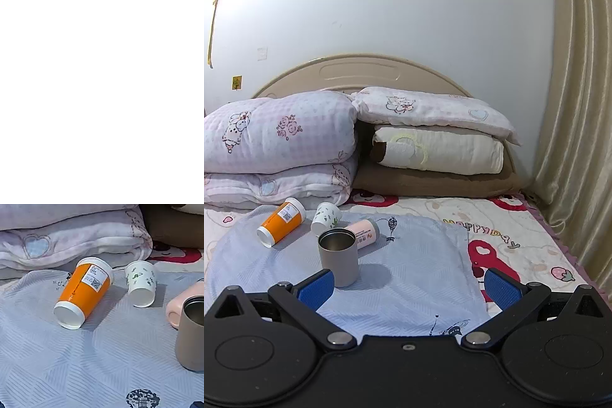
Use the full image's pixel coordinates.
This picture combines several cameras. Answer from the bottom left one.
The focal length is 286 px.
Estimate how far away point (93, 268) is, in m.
0.553
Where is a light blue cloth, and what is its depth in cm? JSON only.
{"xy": [76, 377], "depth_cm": 46.0}
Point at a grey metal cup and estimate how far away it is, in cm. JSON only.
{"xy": [202, 333], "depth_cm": 39.5}
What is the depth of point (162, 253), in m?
0.775
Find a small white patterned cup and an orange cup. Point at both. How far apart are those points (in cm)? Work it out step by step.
Small white patterned cup: pixel (141, 282), depth ≈ 55.3 cm
Orange cup: pixel (85, 291), depth ≈ 52.6 cm
Difference across the image ≈ 11.2 cm
Depth difference = 55.3 - 52.6 = 2.7 cm
Straight-line distance = √(difference across the image² + depth difference²) = √(11.2² + 2.7²) = 11.5 cm
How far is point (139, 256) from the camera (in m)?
0.682
